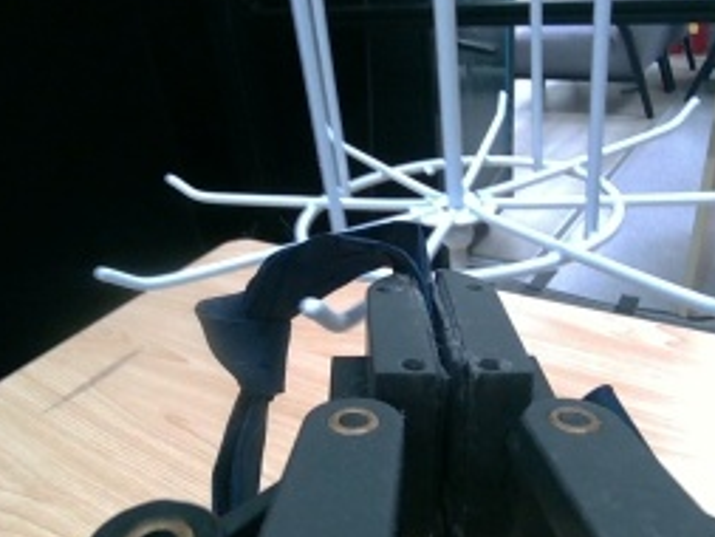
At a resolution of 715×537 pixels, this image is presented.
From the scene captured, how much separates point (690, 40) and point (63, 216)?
3.586 meters

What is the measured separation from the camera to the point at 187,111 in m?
1.358

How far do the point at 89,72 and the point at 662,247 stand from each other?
1.605 metres

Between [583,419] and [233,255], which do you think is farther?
[233,255]

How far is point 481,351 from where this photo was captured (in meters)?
0.083

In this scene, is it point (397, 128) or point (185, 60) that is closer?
point (185, 60)

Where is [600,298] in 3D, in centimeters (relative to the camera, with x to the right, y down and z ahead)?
(66.8, 8.2, 166.2)

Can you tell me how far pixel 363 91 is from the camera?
1365 mm

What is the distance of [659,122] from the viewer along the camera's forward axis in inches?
111.76

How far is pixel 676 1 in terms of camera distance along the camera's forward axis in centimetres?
91.5

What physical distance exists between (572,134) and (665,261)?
50.52 inches

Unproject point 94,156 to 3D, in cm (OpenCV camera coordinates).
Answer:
(-49.1, -20.9, 117.4)

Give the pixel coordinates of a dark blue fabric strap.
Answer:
(252, 329)

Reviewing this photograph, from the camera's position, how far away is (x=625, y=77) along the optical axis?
293.5 cm

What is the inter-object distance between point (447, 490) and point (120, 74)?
127.1 cm

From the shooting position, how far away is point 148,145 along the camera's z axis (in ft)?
4.180

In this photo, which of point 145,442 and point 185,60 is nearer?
point 145,442

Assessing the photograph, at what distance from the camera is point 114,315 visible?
22.37 inches
